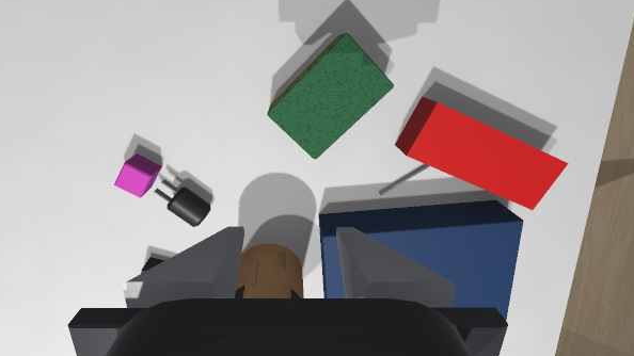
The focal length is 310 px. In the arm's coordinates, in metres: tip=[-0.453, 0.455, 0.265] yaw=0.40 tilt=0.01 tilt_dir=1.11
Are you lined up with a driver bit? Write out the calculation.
Driver bit: pixel (403, 179)
Going straight down, the gripper lands at: (290, 129)
Error right in the picture ≈ 0.114 m
Error up in the picture ≈ -0.051 m
Picture right, in the arm's axes = (cos(yaw), sin(yaw)) = (cos(0.40), sin(0.40)) = (0.921, 0.389)
Picture up, in the arm's axes = (-sin(yaw), cos(yaw)) = (-0.389, 0.921)
Move = error right × picture right + error up × picture up = 0.114 × (0.921, 0.389) + (-0.051) × (-0.389, 0.921) = (0.125, -0.003) m
New position = tip + move = (-0.453, 0.455) + (0.125, -0.003) = (-0.328, 0.452) m
Length of the move = √(0.125² + (-0.003)²) = 0.125 m
Lined up (within 0.02 m)? 0.125 ≥ 0.02, so no
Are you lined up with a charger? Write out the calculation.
Charger: pixel (186, 204)
Going straight down, the gripper lands at: (290, 129)
Error right in the picture ≈ -0.098 m
Error up in the picture ≈ -0.068 m
Picture right, in the arm's axes = (cos(yaw), sin(yaw)) = (cos(0.40), sin(0.40)) = (0.921, 0.389)
Picture up, in the arm's axes = (-sin(yaw), cos(yaw)) = (-0.389, 0.921)
Move = error right × picture right + error up × picture up = -0.098 × (0.921, 0.389) + (-0.068) × (-0.389, 0.921) = (-0.064, -0.101) m
New position = tip + move = (-0.453, 0.455) + (-0.064, -0.101) = (-0.517, 0.354) m
Length of the move = √((-0.064)² + (-0.101)²) = 0.120 m
Lined up (within 0.02 m)? 0.120 ≥ 0.02, so no
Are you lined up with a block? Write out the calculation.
Block: pixel (138, 175)
Going straight down, the gripper lands at: (290, 129)
Error right in the picture ≈ -0.137 m
Error up in the picture ≈ -0.037 m
Picture right, in the arm's axes = (cos(yaw), sin(yaw)) = (cos(0.40), sin(0.40)) = (0.921, 0.389)
Picture up, in the arm's axes = (-sin(yaw), cos(yaw)) = (-0.389, 0.921)
Move = error right × picture right + error up × picture up = -0.137 × (0.921, 0.389) + (-0.037) × (-0.389, 0.921) = (-0.112, -0.087) m
New position = tip + move = (-0.453, 0.455) + (-0.112, -0.087) = (-0.565, 0.368) m
Length of the move = √((-0.112)² + (-0.087)²) = 0.142 m
Lined up (within 0.02 m)? 0.142 ≥ 0.02, so no
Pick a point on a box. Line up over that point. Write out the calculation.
Box: pixel (439, 244)
Going straight down, the gripper lands at: (290, 129)
Error right in the picture ≈ 0.140 m
Error up in the picture ≈ -0.100 m
Picture right, in the arm's axes = (cos(yaw), sin(yaw)) = (cos(0.40), sin(0.40)) = (0.921, 0.389)
Picture up, in the arm's axes = (-sin(yaw), cos(yaw)) = (-0.389, 0.921)
Move = error right × picture right + error up × picture up = 0.140 × (0.921, 0.389) + (-0.100) × (-0.389, 0.921) = (0.168, -0.038) m
New position = tip + move = (-0.453, 0.455) + (0.168, -0.038) = (-0.285, 0.417) m
Length of the move = √(0.168² + (-0.038)²) = 0.172 m
Already lined up (within 0.02 m)? 0.172 ≥ 0.02, so no
